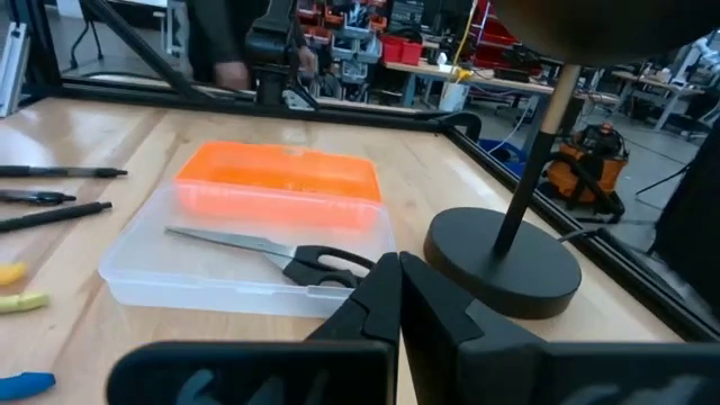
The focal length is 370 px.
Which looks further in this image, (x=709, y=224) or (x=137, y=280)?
(x=709, y=224)

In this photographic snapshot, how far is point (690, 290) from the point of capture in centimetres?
161.5

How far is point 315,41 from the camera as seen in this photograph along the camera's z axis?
207.8 cm

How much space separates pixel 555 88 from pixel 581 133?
9.422 ft

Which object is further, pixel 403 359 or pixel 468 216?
pixel 468 216

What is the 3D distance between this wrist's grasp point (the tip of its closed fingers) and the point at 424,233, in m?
0.312

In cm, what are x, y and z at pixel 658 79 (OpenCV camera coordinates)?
(344.5, -143.9, 415.8)

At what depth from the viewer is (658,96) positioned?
4.238 meters

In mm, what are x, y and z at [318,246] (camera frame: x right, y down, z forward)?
(-39, 40, 332)

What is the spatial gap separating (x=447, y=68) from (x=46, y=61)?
2276 mm

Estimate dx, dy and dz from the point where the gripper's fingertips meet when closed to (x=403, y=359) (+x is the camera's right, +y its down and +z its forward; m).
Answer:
(0.019, 0.090, 0.142)

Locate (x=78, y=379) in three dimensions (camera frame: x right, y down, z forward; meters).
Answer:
(-0.165, 0.102, 0.209)

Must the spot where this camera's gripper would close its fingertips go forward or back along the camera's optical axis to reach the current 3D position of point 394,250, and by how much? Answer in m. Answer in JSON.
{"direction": "forward", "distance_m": 0.216}

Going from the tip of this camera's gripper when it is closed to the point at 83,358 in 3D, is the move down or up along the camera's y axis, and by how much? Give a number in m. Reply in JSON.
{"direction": "down", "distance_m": 0.076}

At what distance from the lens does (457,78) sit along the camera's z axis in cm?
238.7

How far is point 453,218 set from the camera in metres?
0.401

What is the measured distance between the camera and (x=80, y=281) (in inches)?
10.64

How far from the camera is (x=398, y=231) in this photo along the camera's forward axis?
41.0cm

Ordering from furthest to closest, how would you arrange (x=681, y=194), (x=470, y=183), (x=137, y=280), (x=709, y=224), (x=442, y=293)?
(x=681, y=194) > (x=709, y=224) > (x=470, y=183) > (x=137, y=280) > (x=442, y=293)

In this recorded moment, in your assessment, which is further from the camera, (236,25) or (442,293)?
(236,25)

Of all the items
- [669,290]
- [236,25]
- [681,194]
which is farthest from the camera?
[681,194]

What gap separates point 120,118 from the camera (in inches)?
22.17

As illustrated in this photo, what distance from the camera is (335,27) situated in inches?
81.42

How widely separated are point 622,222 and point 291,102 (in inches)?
101.71

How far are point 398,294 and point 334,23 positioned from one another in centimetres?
224.0

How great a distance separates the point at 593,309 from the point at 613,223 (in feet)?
8.289

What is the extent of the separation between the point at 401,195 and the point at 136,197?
1.022 ft
